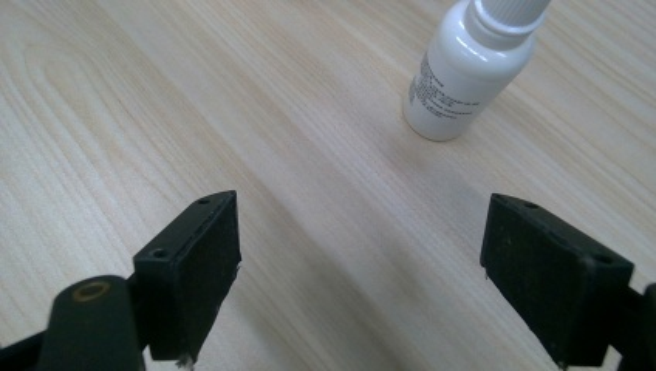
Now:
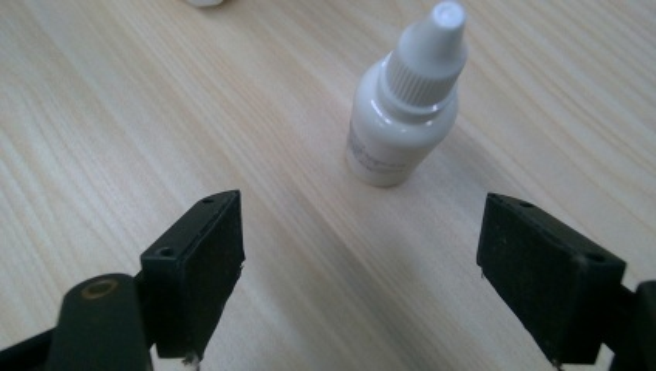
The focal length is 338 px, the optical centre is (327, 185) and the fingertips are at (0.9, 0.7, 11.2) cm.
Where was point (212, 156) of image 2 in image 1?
[274, 117]
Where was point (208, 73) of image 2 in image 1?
[263, 41]
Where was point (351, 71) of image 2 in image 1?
[400, 40]
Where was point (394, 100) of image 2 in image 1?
[487, 18]
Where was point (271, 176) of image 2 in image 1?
[334, 135]
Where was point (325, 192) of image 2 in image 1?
[387, 148]
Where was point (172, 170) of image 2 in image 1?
[235, 131]
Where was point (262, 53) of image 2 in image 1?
[313, 24]
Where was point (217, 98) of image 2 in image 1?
[273, 63]
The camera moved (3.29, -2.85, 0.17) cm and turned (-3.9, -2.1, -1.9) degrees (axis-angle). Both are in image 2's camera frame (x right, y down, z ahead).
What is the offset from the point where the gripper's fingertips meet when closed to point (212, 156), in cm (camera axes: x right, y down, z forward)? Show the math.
Match in image 1: (274, 117)
Lens distortion: small
Corrected for the turn = (274, 117) rotated by (3.9, 2.1, 1.9) degrees = (289, 92)
Parallax in x = 289 - 212 = 77 px
Pixels from centre = 289 - 327 = -38 px
Depth = (focal length × move right - pixels from centre × move ahead) / parallax = (338 × 3.29 - (-38) × 0.17) / 77 = (1112.02 - (-6.46)) / 77 = 1118.48 / 77 = 14.5 cm
Right of the camera = (x - centre x) × depth / focal length = (212 - 327) × 14.5 / 338 = -4.9 cm
Down from the camera = (y - centre y) × depth / focal length = (156 - 185) × 14.5 / 338 = -1.2 cm
From the fingertips = (right, down, depth) - fingertips = (-4.9, -1.2, 14.5) - (0.9, 0.7, 11.2) = (-5.8, -1.9, 3.3) cm
Would the fingertips close on that exact spot? no
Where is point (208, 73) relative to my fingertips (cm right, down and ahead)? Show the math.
Match in image 1: (263, 41)
Lens distortion: small
Corrected for the turn = (263, 41) rotated by (3.9, 2.1, 1.9) degrees = (279, 12)
Parallax in x = 279 - 208 = 71 px
Pixels from centre = 279 - 327 = -48 px
Depth = (focal length × move right - pixels from centre × move ahead) / parallax = (338 × 3.29 - (-48) × 0.17) / 71 = (1112.02 - (-8.16)) / 71 = 1120.18 / 71 = 15.8 cm
Right of the camera = (x - centre x) × depth / focal length = (208 - 327) × 15.8 / 338 = -5.6 cm
Down from the camera = (y - centre y) × depth / focal length = (73 - 185) × 15.8 / 338 = -5.2 cm
From the fingertips = (right, down, depth) - fingertips = (-5.6, -5.2, 15.8) - (0.9, 0.7, 11.2) = (-6.5, -5.9, 4.6) cm
Would the fingertips close on that exact spot? no
